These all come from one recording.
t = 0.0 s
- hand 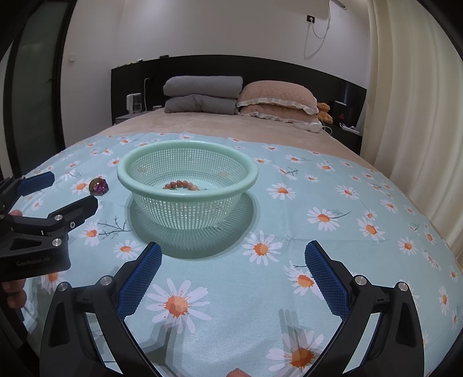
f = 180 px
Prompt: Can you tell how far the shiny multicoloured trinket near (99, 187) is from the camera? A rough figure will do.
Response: Approximately 0.28 meters.

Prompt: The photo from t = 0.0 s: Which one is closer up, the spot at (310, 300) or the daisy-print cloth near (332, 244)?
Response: The closer one is the spot at (310, 300).

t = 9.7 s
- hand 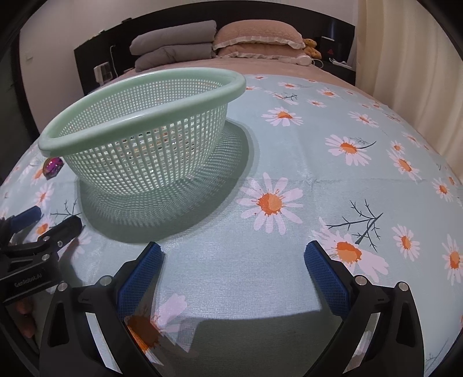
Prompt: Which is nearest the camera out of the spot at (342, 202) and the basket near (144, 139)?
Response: The basket near (144, 139) is closer.

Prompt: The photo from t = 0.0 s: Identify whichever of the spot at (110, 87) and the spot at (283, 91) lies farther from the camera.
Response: I think the spot at (110, 87).

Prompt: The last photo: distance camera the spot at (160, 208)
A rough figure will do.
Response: Close to 0.14 meters.

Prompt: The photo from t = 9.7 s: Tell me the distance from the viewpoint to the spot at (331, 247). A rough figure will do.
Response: Its depth is about 0.11 meters.

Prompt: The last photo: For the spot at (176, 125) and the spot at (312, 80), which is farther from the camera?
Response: It's the spot at (312, 80).

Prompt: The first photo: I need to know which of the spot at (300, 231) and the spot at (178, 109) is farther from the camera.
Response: The spot at (178, 109) is more distant.

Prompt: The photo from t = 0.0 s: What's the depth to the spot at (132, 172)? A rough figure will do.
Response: Approximately 0.24 meters.

